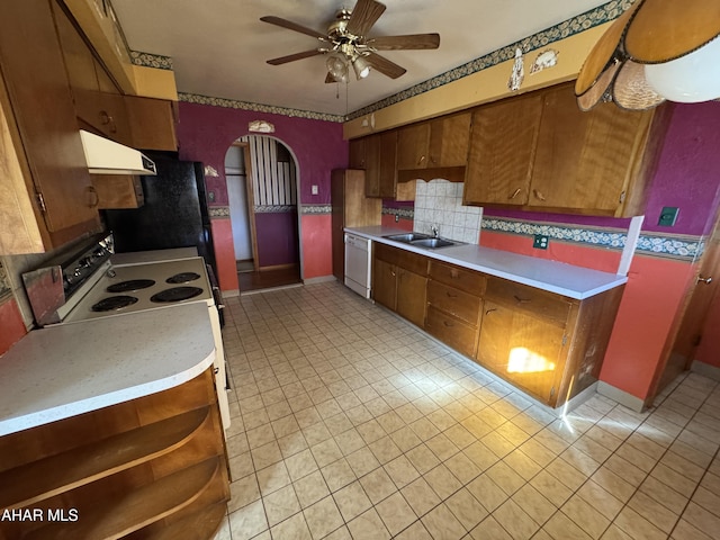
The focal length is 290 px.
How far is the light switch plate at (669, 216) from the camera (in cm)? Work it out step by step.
Endpoints: (658, 225), (678, 207)
Real span ~ 16.2 cm
Span in the image = sqrt((678 - 658)**2 + (225 - 207)**2) = 27 px
Distance = focal length * real span / span in the image = 290 * 16.2 / 27 = 174.0 cm
